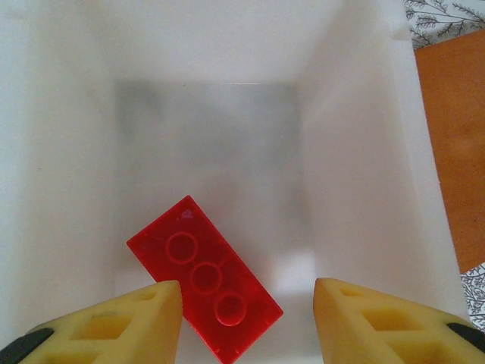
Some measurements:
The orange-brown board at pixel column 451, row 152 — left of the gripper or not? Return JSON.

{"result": false}

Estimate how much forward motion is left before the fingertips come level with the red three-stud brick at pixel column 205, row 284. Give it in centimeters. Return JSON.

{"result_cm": 2.3}

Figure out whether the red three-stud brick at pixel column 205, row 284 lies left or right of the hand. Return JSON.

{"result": "left"}

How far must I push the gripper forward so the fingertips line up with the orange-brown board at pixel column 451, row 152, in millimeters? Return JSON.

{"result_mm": 82}

